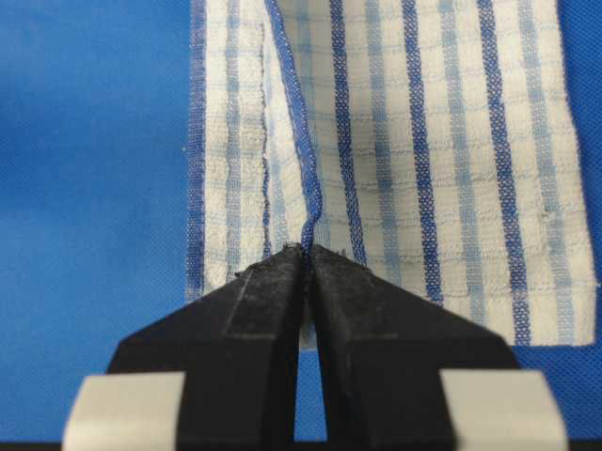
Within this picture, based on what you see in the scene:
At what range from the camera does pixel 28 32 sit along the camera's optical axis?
0.875ft

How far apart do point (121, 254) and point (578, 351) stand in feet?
0.570

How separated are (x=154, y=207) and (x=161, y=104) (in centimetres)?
4.3

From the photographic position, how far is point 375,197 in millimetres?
223

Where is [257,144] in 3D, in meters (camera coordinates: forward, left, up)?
(0.236, 0.015, 0.035)

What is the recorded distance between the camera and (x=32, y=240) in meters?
0.252

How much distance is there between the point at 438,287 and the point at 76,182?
15.1cm

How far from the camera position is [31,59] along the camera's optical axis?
10.41 inches

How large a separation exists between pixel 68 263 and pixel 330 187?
0.112 metres

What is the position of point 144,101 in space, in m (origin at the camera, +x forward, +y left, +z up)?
(0.252, 0.063, 0.055)

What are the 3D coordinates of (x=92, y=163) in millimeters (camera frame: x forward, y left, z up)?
(252, 84, 29)

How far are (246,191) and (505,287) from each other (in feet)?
0.331

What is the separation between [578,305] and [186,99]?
16.7cm

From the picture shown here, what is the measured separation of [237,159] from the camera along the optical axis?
23.8 centimetres

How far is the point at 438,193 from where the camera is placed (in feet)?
0.722

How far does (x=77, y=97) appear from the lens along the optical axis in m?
0.258

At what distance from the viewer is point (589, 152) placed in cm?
21.8

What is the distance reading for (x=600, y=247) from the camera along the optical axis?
0.213m
